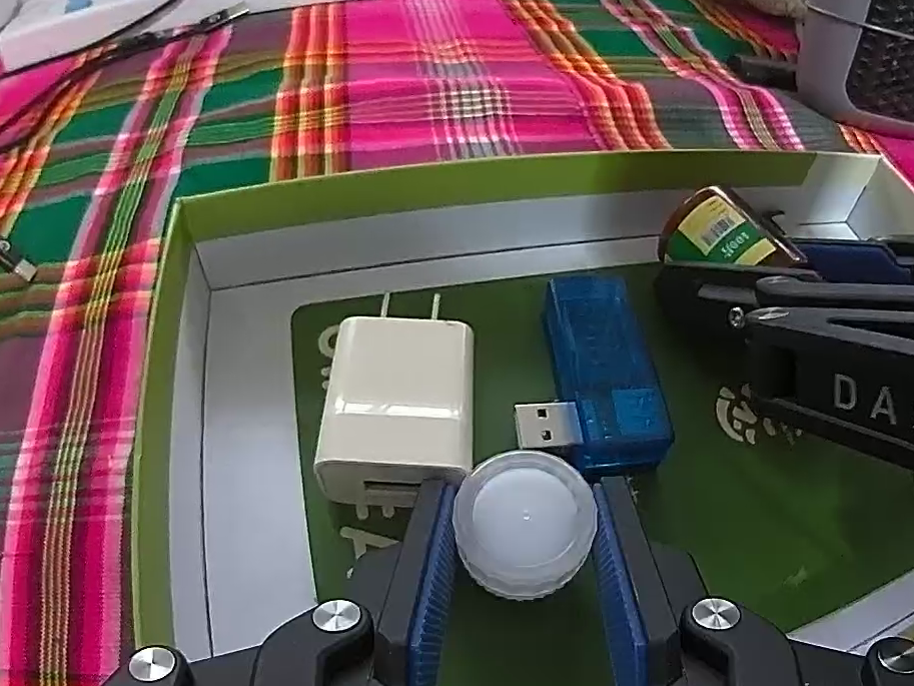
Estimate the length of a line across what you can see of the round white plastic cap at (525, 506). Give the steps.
Real size ≈ 3.0 cm
Edge pixels: (525, 450), (525, 599)
Size in pixels = 599 − 450 = 149 px
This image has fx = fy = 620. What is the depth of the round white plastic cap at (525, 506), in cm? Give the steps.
Distance from the camera = focal length × real size ÷ size in pixels = 620 × 3.0 ÷ 149 = 12.5 cm
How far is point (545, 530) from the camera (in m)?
0.114
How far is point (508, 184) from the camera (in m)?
0.170
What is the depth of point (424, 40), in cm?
28.8
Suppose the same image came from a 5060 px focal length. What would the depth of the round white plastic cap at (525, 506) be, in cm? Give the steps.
Distance from the camera = focal length × real size ÷ size in pixels = 5060 × 3.0 ÷ 149 = 101.9 cm
